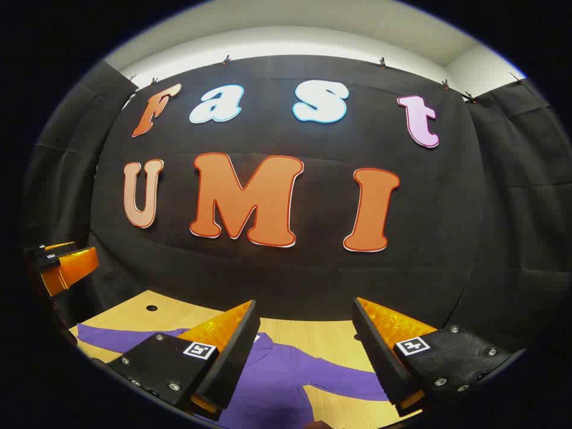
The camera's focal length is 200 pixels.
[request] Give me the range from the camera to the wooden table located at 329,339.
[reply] 54.5 centimeters
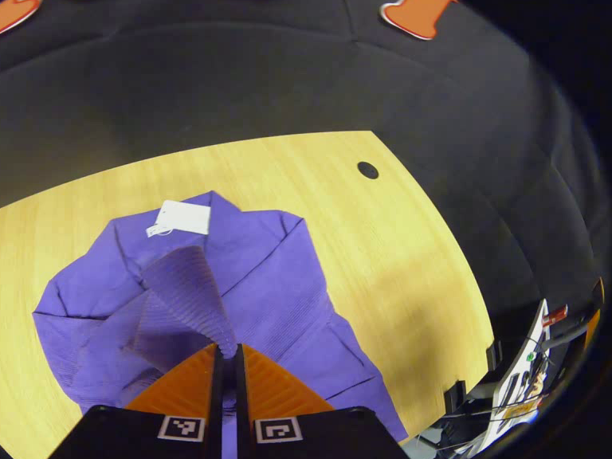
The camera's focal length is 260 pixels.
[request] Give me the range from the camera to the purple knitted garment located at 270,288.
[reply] 36.3 centimeters
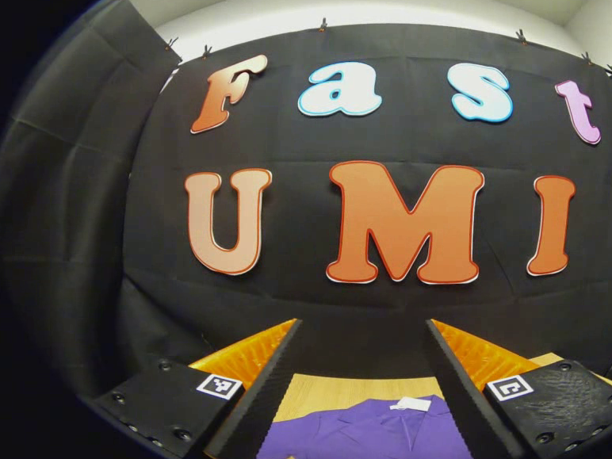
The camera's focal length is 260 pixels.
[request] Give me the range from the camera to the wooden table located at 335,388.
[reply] 61.4 centimeters
